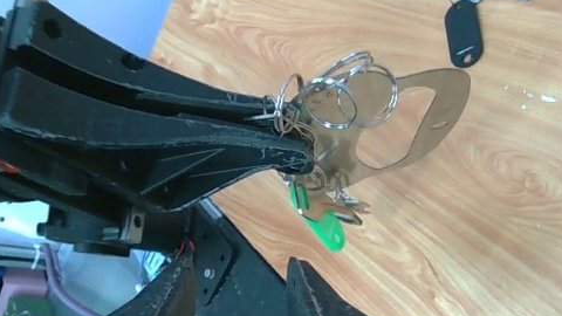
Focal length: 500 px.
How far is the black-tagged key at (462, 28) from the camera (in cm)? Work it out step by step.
Real span ~ 4.7 cm
Opposite edges: (458, 1), (469, 66)
Apparent span = sqrt((469 - 458)**2 + (66 - 1)**2) = 66 px
Distance = focal length * real span / apparent span = 500 * 4.7 / 66 = 35.6 cm
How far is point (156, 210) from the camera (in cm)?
24.4
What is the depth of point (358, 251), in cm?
37.8
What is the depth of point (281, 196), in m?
0.453
